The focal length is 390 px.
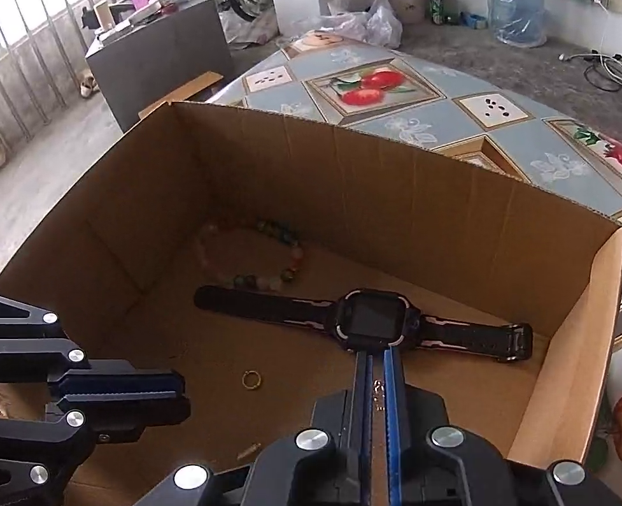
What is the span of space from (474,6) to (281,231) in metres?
1.98

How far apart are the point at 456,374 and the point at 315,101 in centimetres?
34.5

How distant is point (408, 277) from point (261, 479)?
0.677 feet

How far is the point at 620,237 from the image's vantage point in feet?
0.41

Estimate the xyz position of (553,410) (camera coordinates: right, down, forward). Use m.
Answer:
(0.102, 0.068, 0.135)

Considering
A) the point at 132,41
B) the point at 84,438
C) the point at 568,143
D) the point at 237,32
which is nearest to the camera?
the point at 84,438

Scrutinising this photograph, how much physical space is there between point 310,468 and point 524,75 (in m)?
1.66

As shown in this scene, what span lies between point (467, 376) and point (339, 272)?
0.12m

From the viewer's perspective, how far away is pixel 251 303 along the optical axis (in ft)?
0.90

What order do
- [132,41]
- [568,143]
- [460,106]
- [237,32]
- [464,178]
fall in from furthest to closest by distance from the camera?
[237,32] > [132,41] > [460,106] > [568,143] > [464,178]

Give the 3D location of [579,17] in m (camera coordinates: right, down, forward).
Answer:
(1.208, -1.155, 1.284)

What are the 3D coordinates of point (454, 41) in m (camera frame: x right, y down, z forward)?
(0.624, -0.990, 1.533)

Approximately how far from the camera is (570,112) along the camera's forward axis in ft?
3.61

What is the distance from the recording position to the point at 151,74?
135.4 centimetres

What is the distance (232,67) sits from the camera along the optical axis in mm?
1497

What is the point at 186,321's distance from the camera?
28.0 centimetres

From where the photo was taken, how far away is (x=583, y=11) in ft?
4.10

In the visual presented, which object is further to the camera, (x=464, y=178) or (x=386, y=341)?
(x=386, y=341)

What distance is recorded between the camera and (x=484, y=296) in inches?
8.73

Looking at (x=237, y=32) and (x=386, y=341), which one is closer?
(x=386, y=341)

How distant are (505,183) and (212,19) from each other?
5.003 ft

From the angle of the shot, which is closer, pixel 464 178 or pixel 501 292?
pixel 464 178

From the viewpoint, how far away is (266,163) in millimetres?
260
